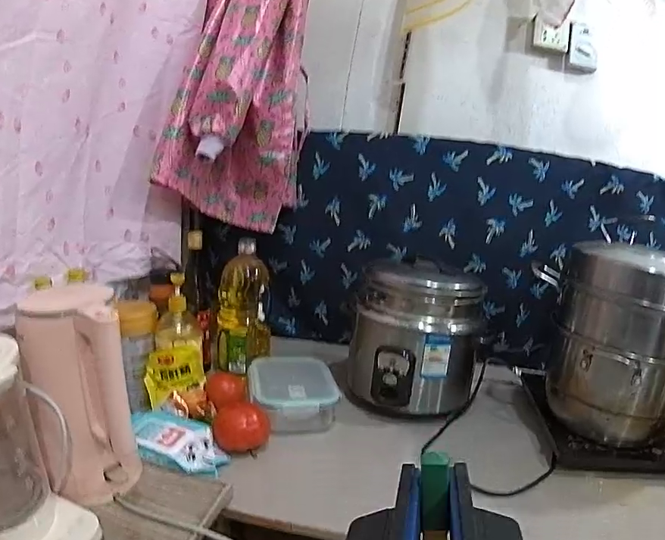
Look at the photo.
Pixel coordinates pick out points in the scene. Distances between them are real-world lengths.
how far away is the spot at column 519, row 197 from the spot at column 619, row 386
Round it.
=> About 19 inches.
Depth to the spot at column 498, row 344, please. Round it.
=> About 42 inches.
Estimate the real-world distance between the spot at column 156, row 96 and the spot at column 479, row 257. Round it.
=> About 31 inches.
Distance of the spot at column 229, row 346 relative to the spot at column 498, row 344? Round it.
=> About 25 inches.
Between the spot at column 619, row 386 and the spot at column 479, row 257, which is at greater depth?
=> The spot at column 479, row 257.
In terms of depth, which comes first from the camera: the spot at column 339, row 482 or the spot at column 519, row 197?
=> The spot at column 339, row 482.
What's the distance from my viewpoint to the spot at column 229, row 346? Round it.
=> About 34 inches.
So is the spot at column 156, row 96 further from the camera than 26 inches, would you say? Answer yes or no.
=> Yes.
